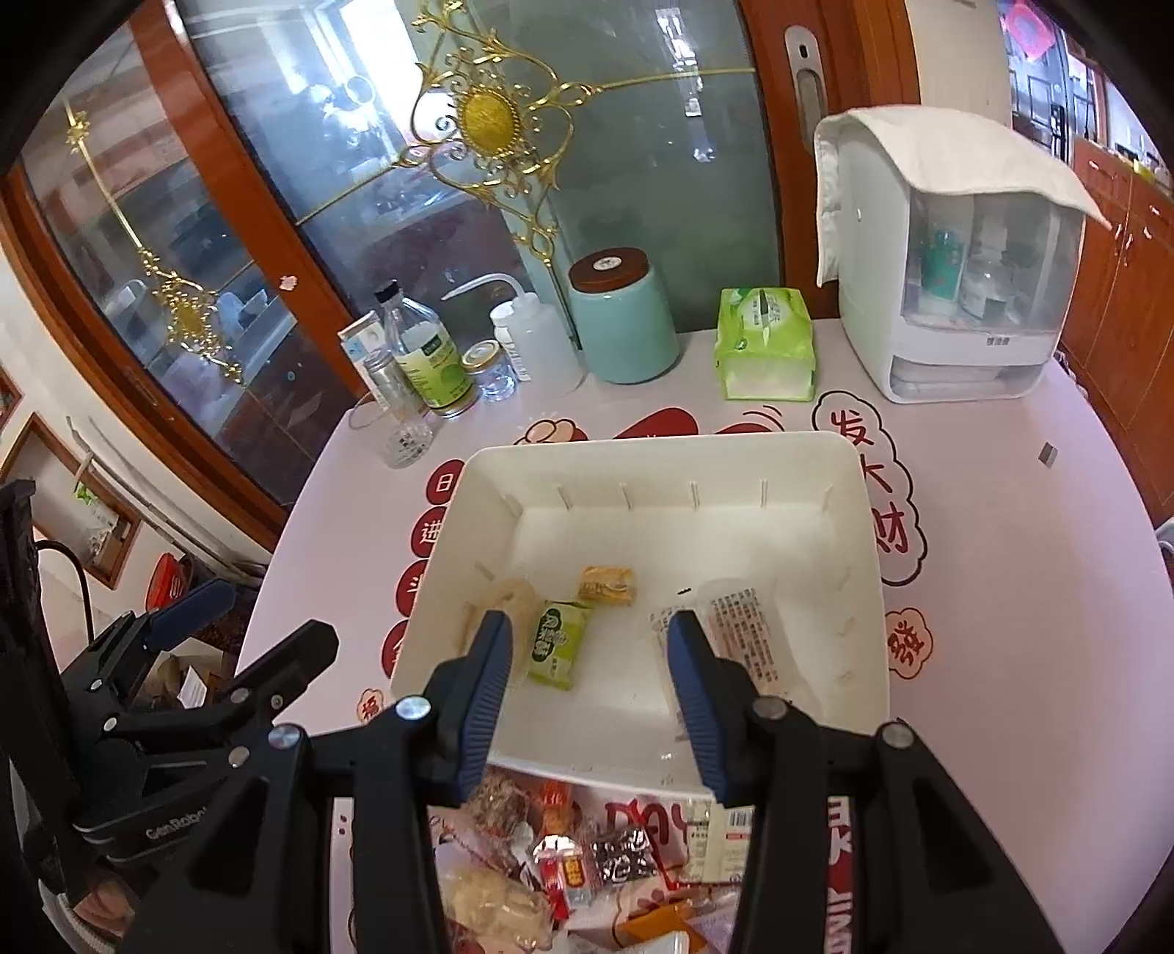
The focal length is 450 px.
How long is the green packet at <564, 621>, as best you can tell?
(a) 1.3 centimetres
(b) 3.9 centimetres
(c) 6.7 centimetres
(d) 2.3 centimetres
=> c
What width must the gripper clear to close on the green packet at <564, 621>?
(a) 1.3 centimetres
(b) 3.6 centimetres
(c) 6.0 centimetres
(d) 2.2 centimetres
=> b
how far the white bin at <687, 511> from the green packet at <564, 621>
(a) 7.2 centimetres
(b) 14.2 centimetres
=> b
